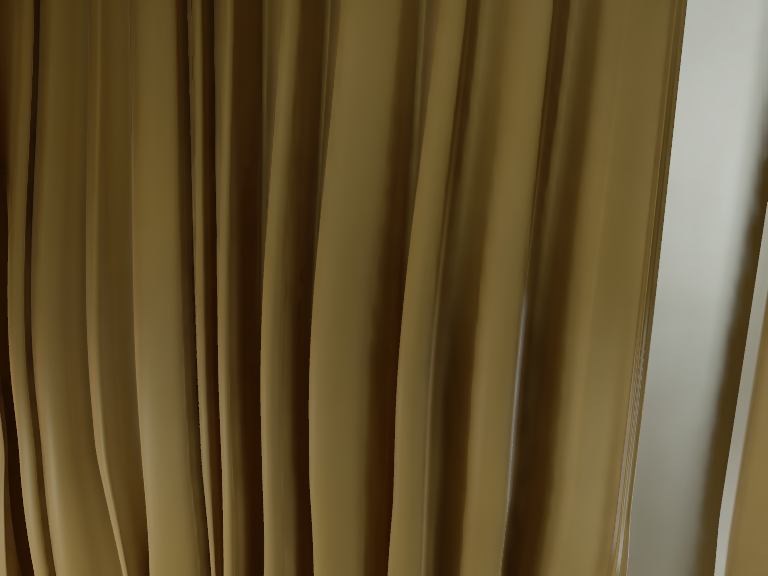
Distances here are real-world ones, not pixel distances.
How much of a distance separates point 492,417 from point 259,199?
0.512 meters

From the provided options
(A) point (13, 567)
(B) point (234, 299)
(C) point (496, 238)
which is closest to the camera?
(C) point (496, 238)

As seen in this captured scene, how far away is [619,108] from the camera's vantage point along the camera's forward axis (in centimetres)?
63.5

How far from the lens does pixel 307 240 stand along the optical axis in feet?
2.487

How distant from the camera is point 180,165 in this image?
2.356 ft

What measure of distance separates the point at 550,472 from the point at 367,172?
555mm

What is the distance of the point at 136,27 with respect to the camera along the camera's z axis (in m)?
0.697

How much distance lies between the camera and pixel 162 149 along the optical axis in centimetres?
70.8

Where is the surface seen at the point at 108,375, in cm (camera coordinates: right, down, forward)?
(-46.7, 14.8, 78.1)

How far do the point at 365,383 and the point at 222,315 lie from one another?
249mm

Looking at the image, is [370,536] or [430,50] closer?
[430,50]

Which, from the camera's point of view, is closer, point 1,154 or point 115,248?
point 115,248

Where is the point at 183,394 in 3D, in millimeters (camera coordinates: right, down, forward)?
(-330, 175, 759)

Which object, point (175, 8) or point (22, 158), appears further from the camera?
point (22, 158)

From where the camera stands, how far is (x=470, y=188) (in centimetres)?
70.1

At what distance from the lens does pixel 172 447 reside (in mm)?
769

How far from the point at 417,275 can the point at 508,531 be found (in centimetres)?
50.5

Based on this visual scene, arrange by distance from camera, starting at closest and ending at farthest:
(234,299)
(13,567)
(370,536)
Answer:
(234,299)
(370,536)
(13,567)

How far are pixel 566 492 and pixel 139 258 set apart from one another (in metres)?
0.769

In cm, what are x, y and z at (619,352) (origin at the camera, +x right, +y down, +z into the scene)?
(35.1, 9.6, 68.7)

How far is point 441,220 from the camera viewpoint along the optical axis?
665mm

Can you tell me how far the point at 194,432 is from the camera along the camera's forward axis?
0.790 metres

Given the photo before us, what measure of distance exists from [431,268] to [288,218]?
0.230m
